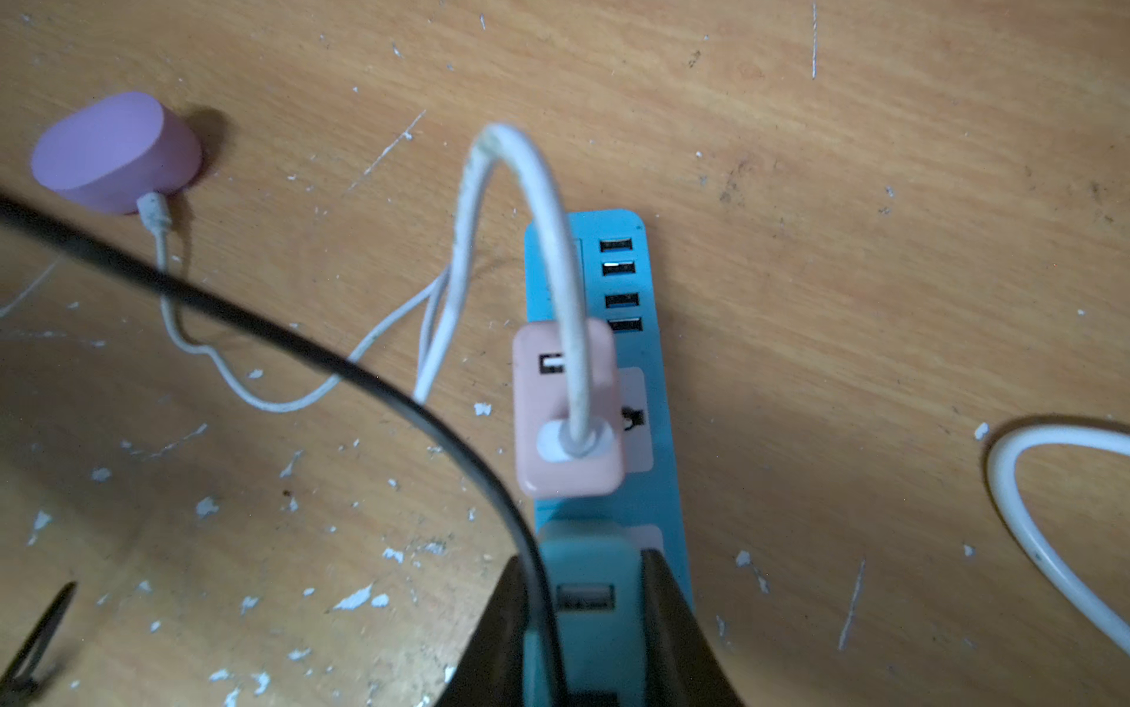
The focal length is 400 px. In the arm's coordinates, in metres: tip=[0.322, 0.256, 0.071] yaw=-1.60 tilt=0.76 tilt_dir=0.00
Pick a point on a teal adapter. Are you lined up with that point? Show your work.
Teal adapter: pixel (585, 617)
Where the gripper would land if it went straight down: (574, 575)
Offset right in the image ≈ 0.002 m
Offset up in the image ≈ -0.004 m
Image right, in the arm's axes = (cos(yaw), sin(yaw)) = (cos(-1.60), sin(-1.60)) = (-0.029, -1.000)
Image up, in the arm's axes = (-sin(yaw), cos(yaw)) = (1.000, -0.029)
Move = offset right · image right + offset up · image up = 0.002 · (-0.029, -1.000) + (-0.004) · (1.000, -0.029) = (-0.004, -0.002) m
Target = tip + move = (0.322, 0.256) + (-0.004, -0.002) = (0.318, 0.254) m
Distance to move = √((-0.004)² + (-0.002)²) = 0.004 m
Lined up (within 0.02 m)? 0.004 < 0.02, so yes
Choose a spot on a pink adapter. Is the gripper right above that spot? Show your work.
Pink adapter: pixel (551, 392)
Where the gripper would land if it went straight down: (574, 575)
Offset right in the image ≈ -0.006 m
Offset up in the image ≈ 0.039 m
Image right, in the arm's axes = (cos(yaw), sin(yaw)) = (cos(-1.60), sin(-1.60)) = (-0.029, -1.000)
Image up, in the arm's axes = (-sin(yaw), cos(yaw)) = (1.000, -0.029)
Move = offset right · image right + offset up · image up = -0.006 · (-0.029, -1.000) + 0.039 · (1.000, -0.029) = (0.039, 0.005) m
Target = tip + move = (0.322, 0.256) + (0.039, 0.005) = (0.361, 0.261) m
Distance to move = √(0.039² + 0.005²) = 0.039 m
Lined up (within 0.02 m)? 0.039 ≥ 0.02, so no
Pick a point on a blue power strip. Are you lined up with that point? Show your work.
Blue power strip: pixel (649, 342)
Where the gripper would land if it went straight down: (574, 575)
Offset right in the image ≈ 0.025 m
Offset up in the image ≈ 0.065 m
Image right, in the arm's axes = (cos(yaw), sin(yaw)) = (cos(-1.60), sin(-1.60)) = (-0.029, -1.000)
Image up, in the arm's axes = (-sin(yaw), cos(yaw)) = (1.000, -0.029)
Move = offset right · image right + offset up · image up = 0.025 · (-0.029, -1.000) + 0.065 · (1.000, -0.029) = (0.064, -0.027) m
Target = tip + move = (0.322, 0.256) + (0.064, -0.027) = (0.386, 0.229) m
Distance to move = √(0.064² + (-0.027)²) = 0.069 m
Lined up (within 0.02 m)? 0.069 ≥ 0.02, so no
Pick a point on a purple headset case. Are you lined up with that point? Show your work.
Purple headset case: pixel (117, 153)
Where the gripper would land if it went straight down: (574, 575)
Offset right in the image ≈ -0.210 m
Offset up in the image ≈ 0.150 m
Image right, in the arm's axes = (cos(yaw), sin(yaw)) = (cos(-1.60), sin(-1.60)) = (-0.029, -1.000)
Image up, in the arm's axes = (-sin(yaw), cos(yaw)) = (1.000, -0.029)
Move = offset right · image right + offset up · image up = -0.210 · (-0.029, -1.000) + 0.150 · (1.000, -0.029) = (0.156, 0.206) m
Target = tip + move = (0.322, 0.256) + (0.156, 0.206) = (0.478, 0.462) m
Distance to move = √(0.156² + 0.206²) = 0.258 m
Lined up (within 0.02 m)? 0.258 ≥ 0.02, so no
